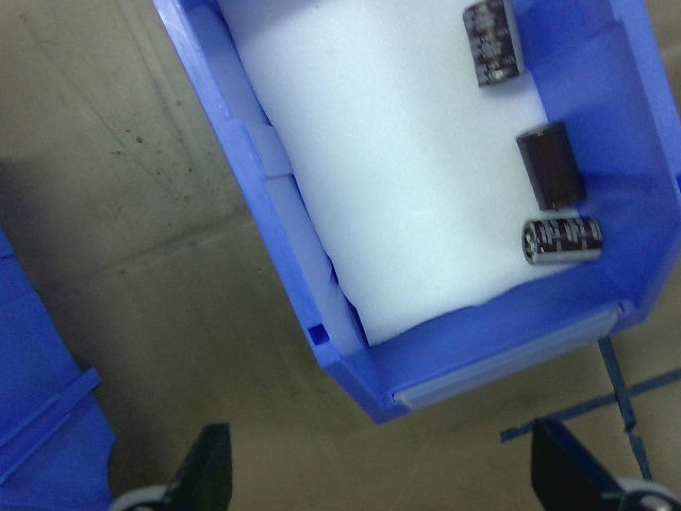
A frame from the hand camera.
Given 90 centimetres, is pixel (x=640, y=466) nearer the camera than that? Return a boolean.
True
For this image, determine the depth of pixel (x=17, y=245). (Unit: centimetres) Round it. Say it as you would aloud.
Thirty-seven centimetres
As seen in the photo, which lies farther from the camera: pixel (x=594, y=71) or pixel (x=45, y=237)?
Pixel (x=45, y=237)
